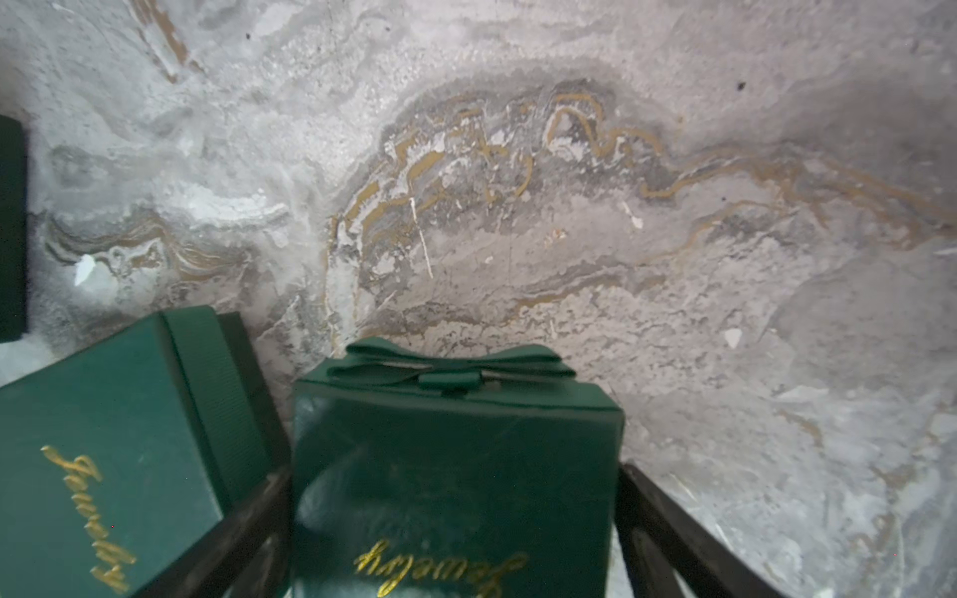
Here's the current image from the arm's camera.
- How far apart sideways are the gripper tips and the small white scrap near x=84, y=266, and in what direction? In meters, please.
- From here, 0.150 m to the left.
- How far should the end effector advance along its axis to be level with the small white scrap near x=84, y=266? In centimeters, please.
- That'd be 6.0 cm.
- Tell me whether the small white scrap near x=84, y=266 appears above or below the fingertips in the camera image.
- The small white scrap near x=84, y=266 appears above the fingertips in the camera image.
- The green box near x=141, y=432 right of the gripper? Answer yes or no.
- No
